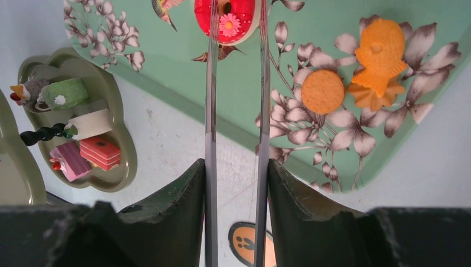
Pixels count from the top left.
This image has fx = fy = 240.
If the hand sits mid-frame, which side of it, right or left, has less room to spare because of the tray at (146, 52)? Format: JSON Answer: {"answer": "left"}
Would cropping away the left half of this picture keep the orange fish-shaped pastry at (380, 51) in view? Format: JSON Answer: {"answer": "yes"}
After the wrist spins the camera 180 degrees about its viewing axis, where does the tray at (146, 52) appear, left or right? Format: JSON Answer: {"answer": "right"}
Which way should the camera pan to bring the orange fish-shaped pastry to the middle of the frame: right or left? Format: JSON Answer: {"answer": "right"}
